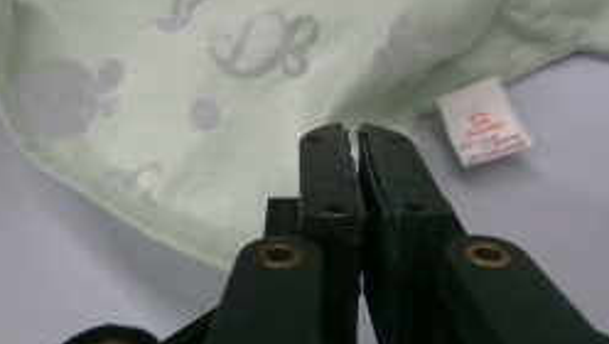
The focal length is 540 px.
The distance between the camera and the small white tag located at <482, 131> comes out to 6.0 inches.
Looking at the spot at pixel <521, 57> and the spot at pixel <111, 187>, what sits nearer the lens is the spot at pixel <111, 187>.
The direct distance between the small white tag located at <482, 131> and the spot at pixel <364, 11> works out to 1.9 inches.
